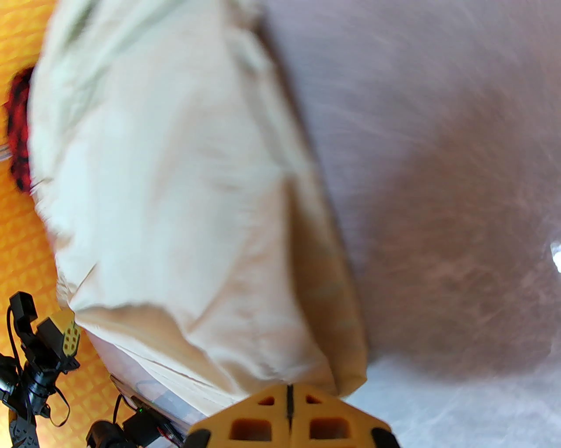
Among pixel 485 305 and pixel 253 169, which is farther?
pixel 253 169

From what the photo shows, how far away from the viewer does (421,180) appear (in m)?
0.07

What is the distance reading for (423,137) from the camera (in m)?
0.07

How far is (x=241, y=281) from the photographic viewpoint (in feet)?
0.39

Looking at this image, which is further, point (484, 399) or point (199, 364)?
point (199, 364)

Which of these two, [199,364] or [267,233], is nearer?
[267,233]

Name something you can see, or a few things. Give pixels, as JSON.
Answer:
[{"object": "shirt", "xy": [18, 131]}]

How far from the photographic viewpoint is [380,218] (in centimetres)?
8.2

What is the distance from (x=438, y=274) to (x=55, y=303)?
81.1cm

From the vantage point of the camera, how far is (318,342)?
0.10 m

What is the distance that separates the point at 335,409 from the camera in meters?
0.07

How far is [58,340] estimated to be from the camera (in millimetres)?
282

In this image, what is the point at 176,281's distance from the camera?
152 millimetres

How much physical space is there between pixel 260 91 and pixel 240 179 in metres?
0.03

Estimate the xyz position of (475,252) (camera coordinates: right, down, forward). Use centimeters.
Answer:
(5.3, 0.4, 6.7)

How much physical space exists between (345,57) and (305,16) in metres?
0.02

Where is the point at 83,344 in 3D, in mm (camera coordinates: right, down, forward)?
(-509, 279, 590)

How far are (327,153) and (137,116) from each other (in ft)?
0.36
